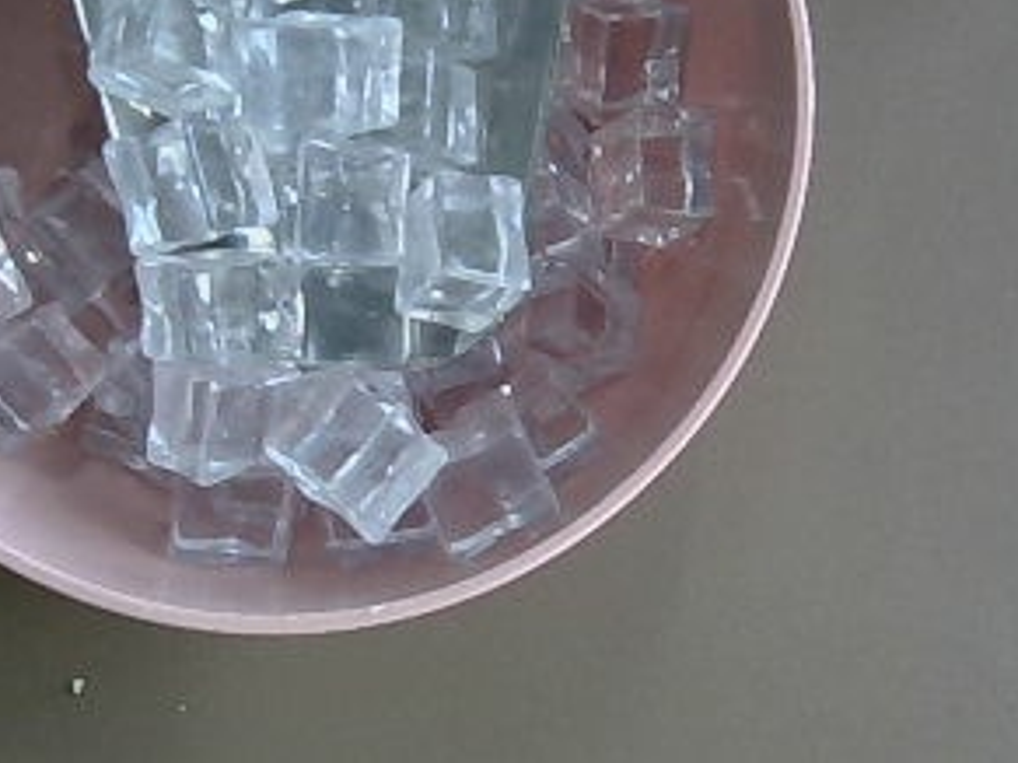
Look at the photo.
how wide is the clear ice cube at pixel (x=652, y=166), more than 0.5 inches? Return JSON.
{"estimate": true}
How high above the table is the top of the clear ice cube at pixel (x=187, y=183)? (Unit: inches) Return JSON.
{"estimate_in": 3.6}
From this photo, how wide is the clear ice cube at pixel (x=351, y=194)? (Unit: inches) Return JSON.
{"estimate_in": 0.8}
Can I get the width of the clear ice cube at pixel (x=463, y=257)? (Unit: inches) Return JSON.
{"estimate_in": 0.8}
